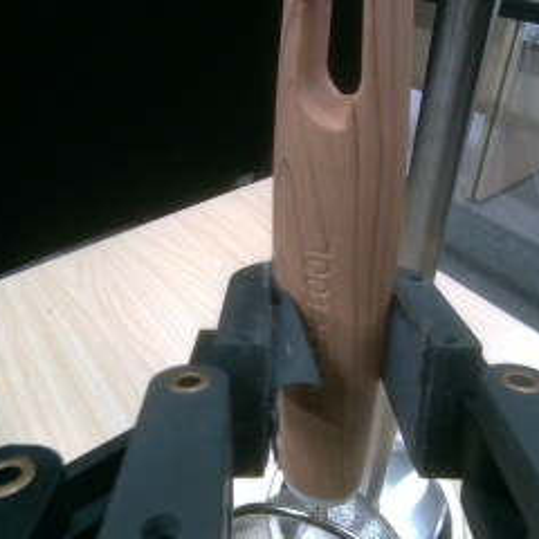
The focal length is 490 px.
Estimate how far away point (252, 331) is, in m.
0.078
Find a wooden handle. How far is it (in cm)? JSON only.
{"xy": [342, 131], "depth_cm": 7.9}
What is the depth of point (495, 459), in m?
0.067
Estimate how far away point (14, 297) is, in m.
0.570
